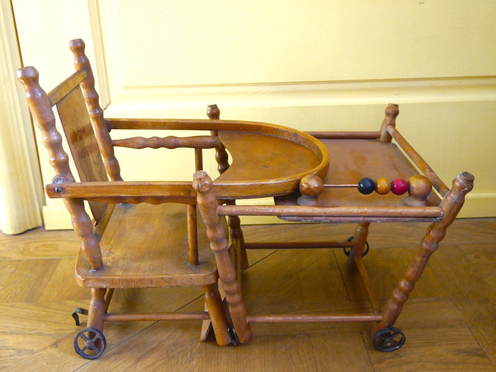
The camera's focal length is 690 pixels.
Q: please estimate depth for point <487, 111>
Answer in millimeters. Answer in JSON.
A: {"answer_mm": 1070}
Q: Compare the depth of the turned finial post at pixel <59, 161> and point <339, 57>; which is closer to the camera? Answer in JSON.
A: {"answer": "turned finial post at pixel <59, 161>"}
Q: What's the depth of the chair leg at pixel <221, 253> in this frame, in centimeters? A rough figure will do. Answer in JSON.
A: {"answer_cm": 77}
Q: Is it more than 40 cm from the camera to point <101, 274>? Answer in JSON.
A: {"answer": true}
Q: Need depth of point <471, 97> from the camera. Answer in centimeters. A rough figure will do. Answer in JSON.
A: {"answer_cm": 106}
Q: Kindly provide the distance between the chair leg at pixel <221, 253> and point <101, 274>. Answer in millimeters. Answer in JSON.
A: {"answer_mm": 143}
